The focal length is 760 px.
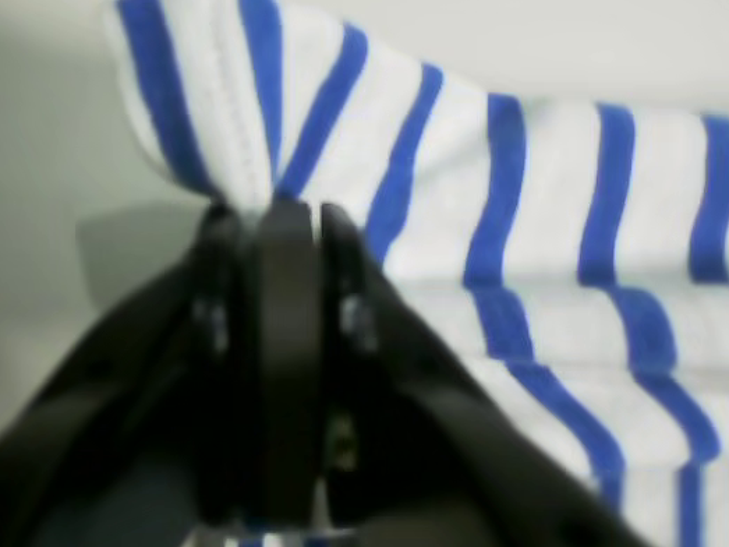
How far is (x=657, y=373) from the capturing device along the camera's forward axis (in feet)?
0.583

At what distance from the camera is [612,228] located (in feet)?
0.594

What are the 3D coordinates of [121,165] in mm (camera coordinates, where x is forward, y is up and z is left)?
(190, 28, 63)

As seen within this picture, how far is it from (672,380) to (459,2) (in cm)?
10.1

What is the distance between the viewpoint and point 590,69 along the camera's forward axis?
0.187m

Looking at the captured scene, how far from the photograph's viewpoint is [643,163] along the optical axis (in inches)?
7.13

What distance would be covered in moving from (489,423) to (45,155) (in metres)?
0.156

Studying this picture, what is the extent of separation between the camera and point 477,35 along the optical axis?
188 mm

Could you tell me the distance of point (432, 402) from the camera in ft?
0.261

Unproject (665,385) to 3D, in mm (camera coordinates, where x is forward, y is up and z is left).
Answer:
(177, -25, -65)

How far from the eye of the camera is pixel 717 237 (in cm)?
18.6

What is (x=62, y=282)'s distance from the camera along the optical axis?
188 millimetres

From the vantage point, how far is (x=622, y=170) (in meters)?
0.181

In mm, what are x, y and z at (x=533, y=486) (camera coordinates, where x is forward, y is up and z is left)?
(70, -19, -15)
